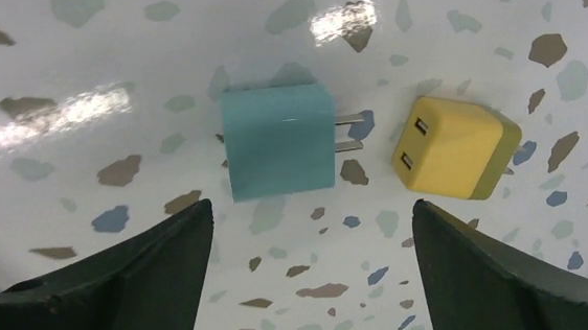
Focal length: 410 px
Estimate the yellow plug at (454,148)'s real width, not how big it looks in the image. Approx. 51 mm.
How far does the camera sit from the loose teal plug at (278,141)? Approx. 154 mm.
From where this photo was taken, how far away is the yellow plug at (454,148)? Approx. 178 mm.
